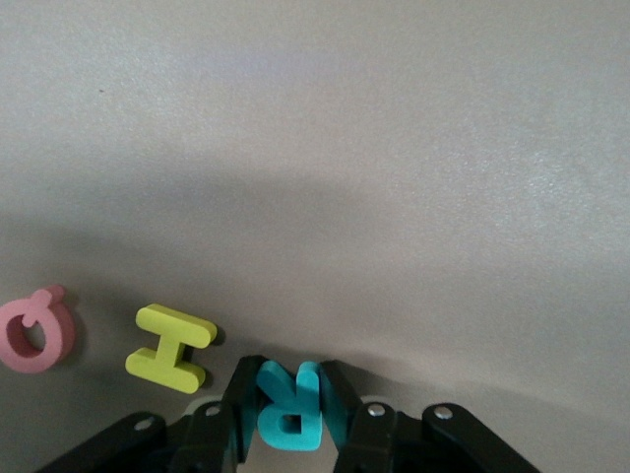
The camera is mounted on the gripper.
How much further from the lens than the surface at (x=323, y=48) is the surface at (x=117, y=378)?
About 22 mm
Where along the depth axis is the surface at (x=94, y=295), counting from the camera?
About 159 mm
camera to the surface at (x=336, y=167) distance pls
About 144 mm
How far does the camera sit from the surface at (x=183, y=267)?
About 154 mm
